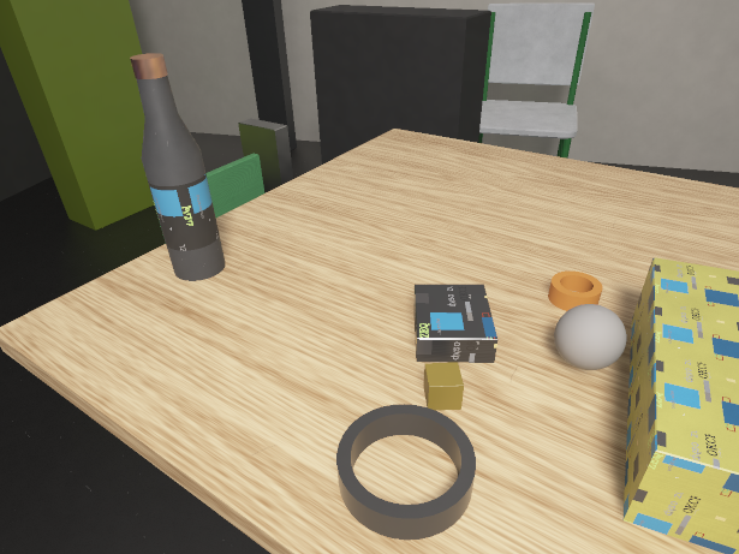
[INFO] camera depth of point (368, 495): 0.323 m
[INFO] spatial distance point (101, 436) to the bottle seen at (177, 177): 1.169 m
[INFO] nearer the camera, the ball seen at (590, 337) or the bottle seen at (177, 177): the ball
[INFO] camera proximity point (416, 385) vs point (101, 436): point (416, 385)
